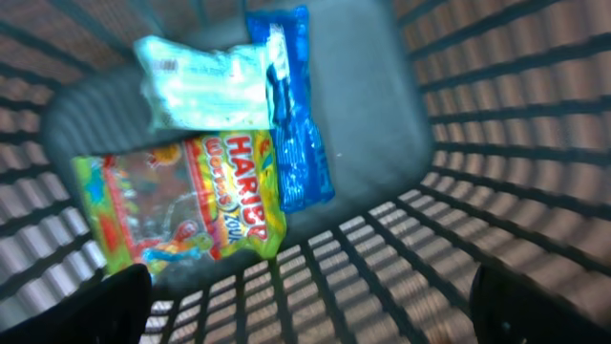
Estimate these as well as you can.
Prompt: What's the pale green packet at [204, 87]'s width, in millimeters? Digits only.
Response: 74

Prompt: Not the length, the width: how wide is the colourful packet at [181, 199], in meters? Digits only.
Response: 0.11

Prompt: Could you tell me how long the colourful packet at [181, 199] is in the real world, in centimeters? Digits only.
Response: 18

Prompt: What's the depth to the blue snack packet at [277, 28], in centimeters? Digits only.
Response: 30

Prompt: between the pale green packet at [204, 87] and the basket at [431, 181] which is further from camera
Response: basket

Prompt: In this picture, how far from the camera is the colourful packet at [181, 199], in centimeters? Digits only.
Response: 30

